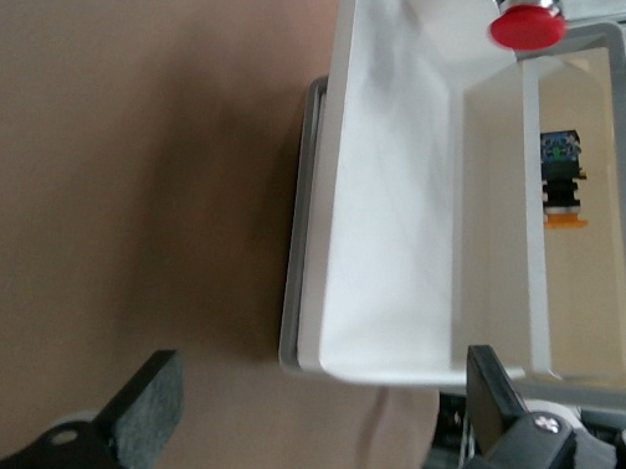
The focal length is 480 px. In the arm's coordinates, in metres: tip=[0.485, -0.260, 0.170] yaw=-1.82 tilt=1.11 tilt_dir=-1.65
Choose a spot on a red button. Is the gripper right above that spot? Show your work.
Red button: at (526, 27)
Going straight down, the gripper lands at: (30, 313)
Offset right in the picture ≈ 0.148 m
Offset up in the picture ≈ 0.155 m
Picture right, in the arm's axes = (cos(yaw), sin(yaw)) = (cos(-1.82), sin(-1.82)) = (-0.247, -0.969)
Picture up, in the arm's axes = (-sin(yaw), cos(yaw)) = (0.969, -0.247)
Move = offset right × picture right + offset up × picture up = 0.148 × (-0.247, -0.969) + 0.155 × (0.969, -0.247) = (0.114, -0.182) m
New position = tip + move = (0.485, -0.260) + (0.114, -0.182) = (0.599, -0.442) m
Length of the move = √(0.114² + (-0.182)²) = 0.215 m
Lined up (within 0.02 m)? 0.215 ≥ 0.02, so no
